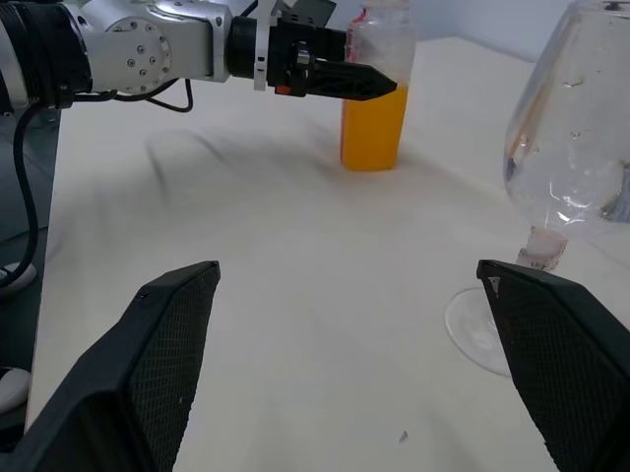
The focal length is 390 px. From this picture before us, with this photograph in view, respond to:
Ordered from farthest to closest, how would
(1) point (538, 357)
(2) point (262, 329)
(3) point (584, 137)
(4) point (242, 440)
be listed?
(2) point (262, 329) > (4) point (242, 440) > (3) point (584, 137) > (1) point (538, 357)

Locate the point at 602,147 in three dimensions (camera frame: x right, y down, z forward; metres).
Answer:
(0.110, -0.034, 0.143)

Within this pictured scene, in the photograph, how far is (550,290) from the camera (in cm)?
7.5

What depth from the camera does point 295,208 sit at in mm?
333

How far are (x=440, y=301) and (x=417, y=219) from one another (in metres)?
0.09

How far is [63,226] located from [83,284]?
0.08 m

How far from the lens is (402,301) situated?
25.4 cm

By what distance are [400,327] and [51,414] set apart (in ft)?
0.68

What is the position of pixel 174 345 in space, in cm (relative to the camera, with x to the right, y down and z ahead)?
(-2.5, 2.0, 7.3)

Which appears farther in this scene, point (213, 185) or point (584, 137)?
point (213, 185)

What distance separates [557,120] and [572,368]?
0.11 meters

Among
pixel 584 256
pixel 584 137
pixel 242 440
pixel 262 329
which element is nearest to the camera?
pixel 584 137

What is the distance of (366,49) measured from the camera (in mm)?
308

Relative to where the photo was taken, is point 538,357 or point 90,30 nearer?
point 538,357

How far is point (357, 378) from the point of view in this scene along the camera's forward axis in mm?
211

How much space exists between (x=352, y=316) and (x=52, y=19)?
0.27 meters

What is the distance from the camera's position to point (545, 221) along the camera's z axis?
166 mm

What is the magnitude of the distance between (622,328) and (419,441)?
5.71 inches

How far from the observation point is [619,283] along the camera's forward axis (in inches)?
10.65

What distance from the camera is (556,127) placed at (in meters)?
0.15

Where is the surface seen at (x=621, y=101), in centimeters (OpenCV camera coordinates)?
(10.9, -4.8, 13.4)

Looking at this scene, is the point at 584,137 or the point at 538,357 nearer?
the point at 538,357

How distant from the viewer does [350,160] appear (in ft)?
1.23
